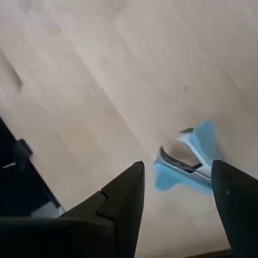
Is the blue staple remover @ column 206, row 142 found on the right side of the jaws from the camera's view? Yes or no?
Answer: yes
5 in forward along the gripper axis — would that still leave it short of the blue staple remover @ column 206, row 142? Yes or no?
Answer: no
